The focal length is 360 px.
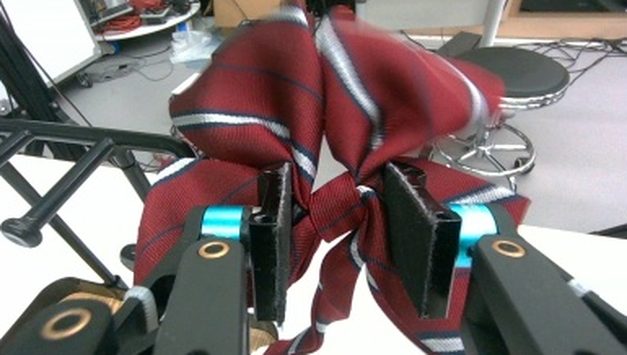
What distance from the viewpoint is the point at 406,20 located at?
161.9cm

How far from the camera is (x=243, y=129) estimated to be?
0.340 ft

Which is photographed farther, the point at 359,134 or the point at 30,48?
the point at 30,48

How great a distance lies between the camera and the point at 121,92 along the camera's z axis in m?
1.987

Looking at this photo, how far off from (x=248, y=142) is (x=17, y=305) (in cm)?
33.1

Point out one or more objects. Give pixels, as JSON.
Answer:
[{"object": "red tie", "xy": [339, 139]}]

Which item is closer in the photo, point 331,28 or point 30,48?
point 331,28

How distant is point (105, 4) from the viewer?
7.995ft

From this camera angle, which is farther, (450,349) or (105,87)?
(105,87)

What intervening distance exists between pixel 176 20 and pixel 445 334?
9.305ft

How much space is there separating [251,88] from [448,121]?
0.187 ft

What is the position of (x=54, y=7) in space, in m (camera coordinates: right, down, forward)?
(-1.404, -0.924, 1.858)

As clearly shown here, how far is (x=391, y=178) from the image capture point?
0.318ft

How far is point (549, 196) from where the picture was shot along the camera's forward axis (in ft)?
4.118

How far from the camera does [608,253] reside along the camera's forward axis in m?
0.324

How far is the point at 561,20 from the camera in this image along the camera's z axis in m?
2.057

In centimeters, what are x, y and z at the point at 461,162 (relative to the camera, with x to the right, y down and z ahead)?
(52.7, -5.5, 128.0)
